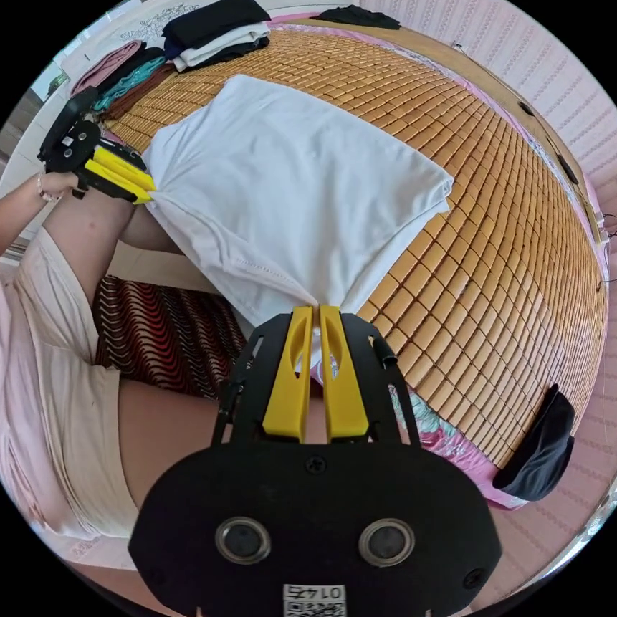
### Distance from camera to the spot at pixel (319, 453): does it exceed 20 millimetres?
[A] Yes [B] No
[A] Yes

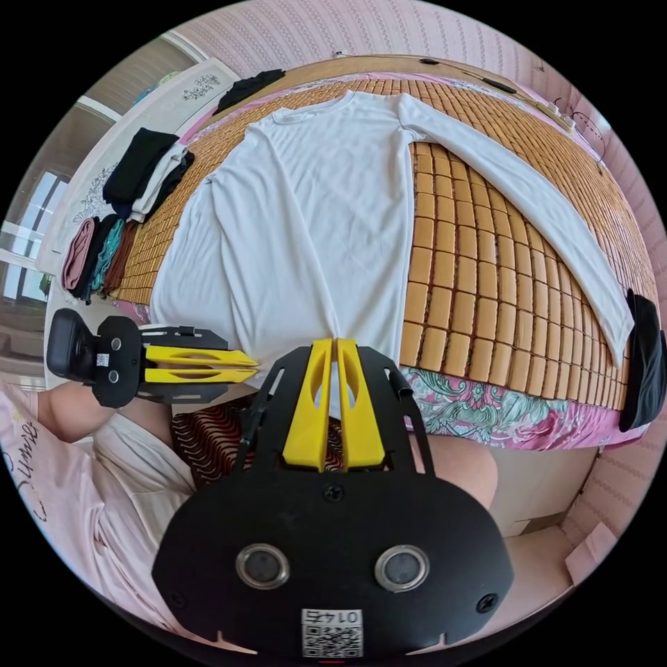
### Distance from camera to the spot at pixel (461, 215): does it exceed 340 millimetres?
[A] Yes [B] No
[B] No

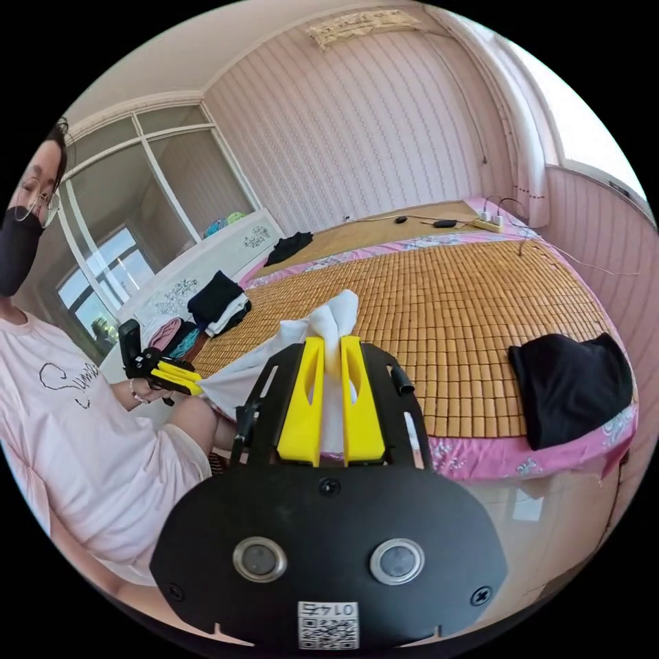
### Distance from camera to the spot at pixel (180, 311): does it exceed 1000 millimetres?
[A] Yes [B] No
[A] Yes

